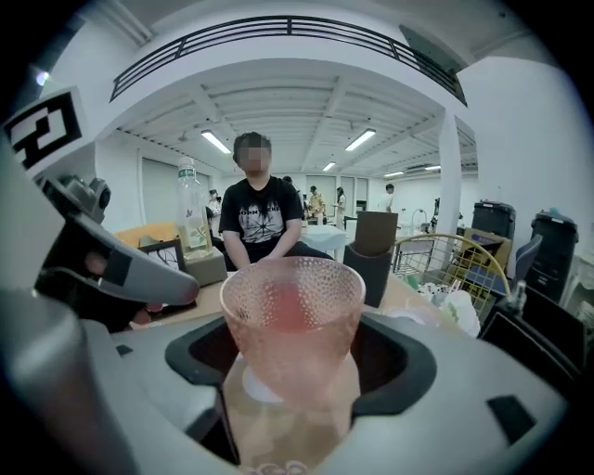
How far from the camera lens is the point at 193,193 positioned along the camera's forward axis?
0.862ft

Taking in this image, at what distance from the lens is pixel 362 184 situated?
4438 mm

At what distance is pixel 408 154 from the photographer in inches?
112.83

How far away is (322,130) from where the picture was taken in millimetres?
2235

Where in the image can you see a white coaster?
(249,383)

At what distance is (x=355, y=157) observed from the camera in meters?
3.741

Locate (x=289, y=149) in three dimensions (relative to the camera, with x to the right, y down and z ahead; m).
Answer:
(-0.225, -2.437, 3.384)

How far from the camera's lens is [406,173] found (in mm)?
3884

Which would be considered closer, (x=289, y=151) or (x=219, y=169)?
(x=289, y=151)

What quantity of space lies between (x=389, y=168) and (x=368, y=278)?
557.1 centimetres

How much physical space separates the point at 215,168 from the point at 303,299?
5565 mm

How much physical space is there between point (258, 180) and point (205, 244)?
1.780ft

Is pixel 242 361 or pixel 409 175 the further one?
pixel 409 175

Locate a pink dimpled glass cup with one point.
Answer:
[290,316]

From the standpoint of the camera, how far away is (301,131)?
8.224ft

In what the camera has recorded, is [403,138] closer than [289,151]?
Yes

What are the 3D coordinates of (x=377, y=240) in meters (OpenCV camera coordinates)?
(0.148, 0.001, 0.239)

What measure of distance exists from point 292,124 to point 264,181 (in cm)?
245.4

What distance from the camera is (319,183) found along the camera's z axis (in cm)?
445.0
